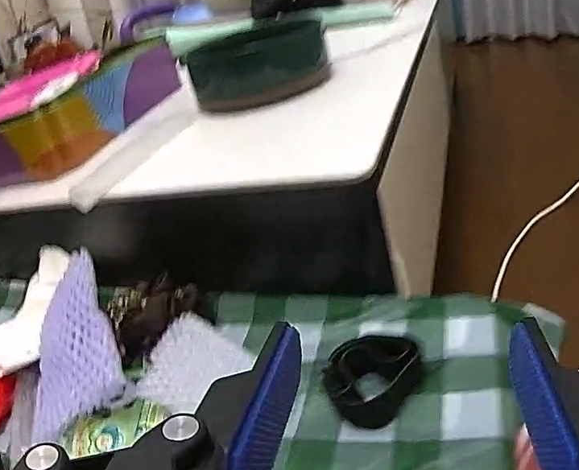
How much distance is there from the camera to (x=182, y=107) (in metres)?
0.520

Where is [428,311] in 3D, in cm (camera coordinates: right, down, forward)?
(9.2, 5.1, 31.8)

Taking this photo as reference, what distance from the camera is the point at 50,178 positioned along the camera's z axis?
44.1 centimetres

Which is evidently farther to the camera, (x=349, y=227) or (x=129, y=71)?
(x=129, y=71)

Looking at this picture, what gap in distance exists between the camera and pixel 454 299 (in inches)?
12.56

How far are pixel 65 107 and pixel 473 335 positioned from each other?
0.400 meters

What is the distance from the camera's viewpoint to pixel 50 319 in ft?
1.161

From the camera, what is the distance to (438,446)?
234 millimetres

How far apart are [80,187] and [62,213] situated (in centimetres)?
4.7

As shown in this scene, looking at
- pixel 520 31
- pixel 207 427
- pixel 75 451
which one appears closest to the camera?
pixel 207 427

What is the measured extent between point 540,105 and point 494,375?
1.233 metres

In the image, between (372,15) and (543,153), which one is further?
(543,153)

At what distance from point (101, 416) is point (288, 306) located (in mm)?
157

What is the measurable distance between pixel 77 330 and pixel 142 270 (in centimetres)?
9.4

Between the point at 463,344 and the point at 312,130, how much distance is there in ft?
0.620

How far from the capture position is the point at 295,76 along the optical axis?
0.434 m

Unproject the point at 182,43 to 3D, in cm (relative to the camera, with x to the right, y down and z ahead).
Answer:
(-18.4, -30.2, 74.7)

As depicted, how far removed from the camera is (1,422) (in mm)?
334

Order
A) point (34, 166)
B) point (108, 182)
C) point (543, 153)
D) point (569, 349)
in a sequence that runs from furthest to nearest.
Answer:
point (543, 153), point (569, 349), point (34, 166), point (108, 182)

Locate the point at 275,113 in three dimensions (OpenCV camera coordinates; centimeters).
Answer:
(-1.4, -10.3, 41.9)

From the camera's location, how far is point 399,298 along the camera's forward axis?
33.5cm

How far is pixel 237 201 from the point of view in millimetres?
329

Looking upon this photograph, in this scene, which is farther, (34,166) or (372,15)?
(372,15)
